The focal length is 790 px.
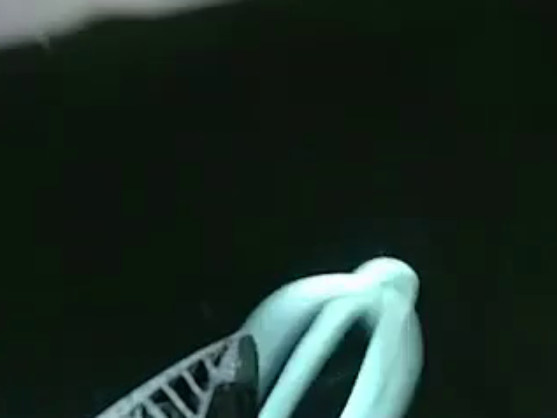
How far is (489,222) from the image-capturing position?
386mm

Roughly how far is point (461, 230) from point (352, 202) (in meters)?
0.06

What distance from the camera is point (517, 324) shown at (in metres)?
0.36

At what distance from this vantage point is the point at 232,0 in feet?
1.69

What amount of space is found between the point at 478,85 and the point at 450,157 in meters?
0.04

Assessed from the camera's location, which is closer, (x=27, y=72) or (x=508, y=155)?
(x=508, y=155)

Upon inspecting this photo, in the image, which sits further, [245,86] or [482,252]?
[245,86]

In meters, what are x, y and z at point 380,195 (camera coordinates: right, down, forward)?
(0.054, -0.007, 0.417)

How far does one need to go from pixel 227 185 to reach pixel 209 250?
41 mm

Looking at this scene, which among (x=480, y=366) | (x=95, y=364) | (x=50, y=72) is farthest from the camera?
(x=50, y=72)

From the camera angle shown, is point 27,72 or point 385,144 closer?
point 385,144

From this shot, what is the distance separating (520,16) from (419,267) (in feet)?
0.50

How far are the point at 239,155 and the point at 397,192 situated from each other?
0.10 meters

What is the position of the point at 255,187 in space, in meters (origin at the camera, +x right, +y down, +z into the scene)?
(-0.013, -0.012, 0.452)

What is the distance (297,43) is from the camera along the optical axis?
48.3cm

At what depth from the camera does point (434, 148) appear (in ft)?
1.36

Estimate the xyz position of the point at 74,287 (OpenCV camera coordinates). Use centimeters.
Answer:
(-12.1, 4.6, 47.2)

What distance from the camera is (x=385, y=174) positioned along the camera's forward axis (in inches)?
16.60

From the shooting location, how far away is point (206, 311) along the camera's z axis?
1.407 ft

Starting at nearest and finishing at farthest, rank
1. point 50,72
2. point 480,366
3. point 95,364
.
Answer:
1. point 480,366
2. point 95,364
3. point 50,72

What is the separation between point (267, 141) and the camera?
462 mm

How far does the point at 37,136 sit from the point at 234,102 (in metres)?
0.14

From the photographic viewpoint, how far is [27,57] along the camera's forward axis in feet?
1.87
